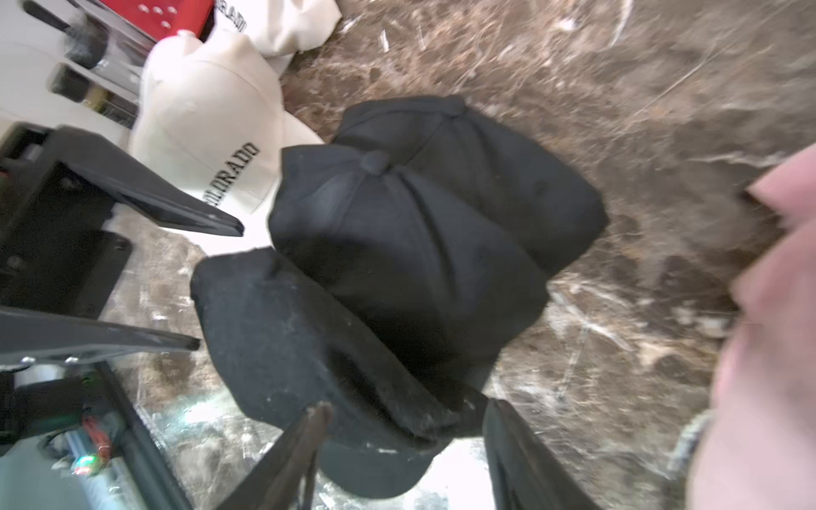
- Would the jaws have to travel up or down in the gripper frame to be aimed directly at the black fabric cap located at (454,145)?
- up
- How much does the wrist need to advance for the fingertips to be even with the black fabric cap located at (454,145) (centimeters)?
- approximately 11.5cm
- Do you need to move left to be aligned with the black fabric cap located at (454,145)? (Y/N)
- N
